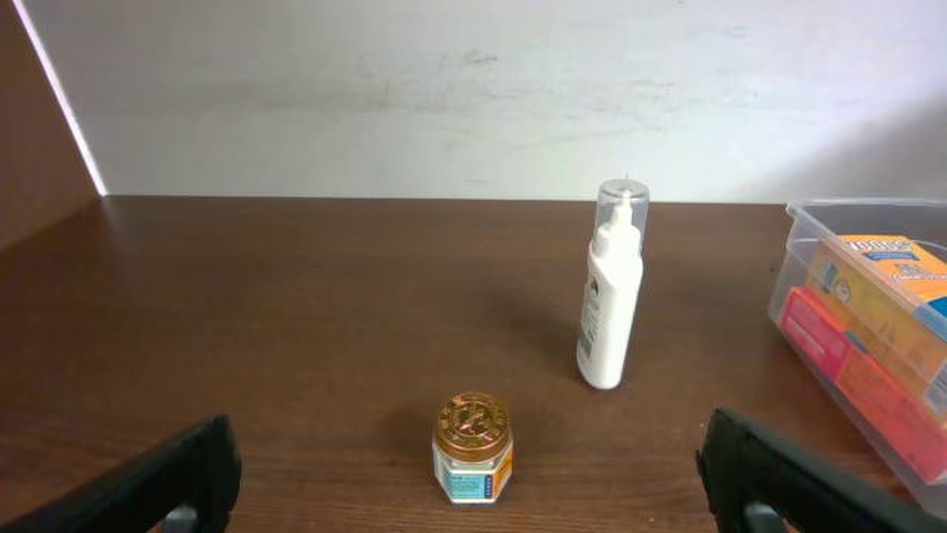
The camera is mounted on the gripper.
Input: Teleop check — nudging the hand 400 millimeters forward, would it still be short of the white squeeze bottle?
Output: no
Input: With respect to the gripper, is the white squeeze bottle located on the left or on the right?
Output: right
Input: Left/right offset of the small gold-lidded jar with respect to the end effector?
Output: 3 millimeters to the left
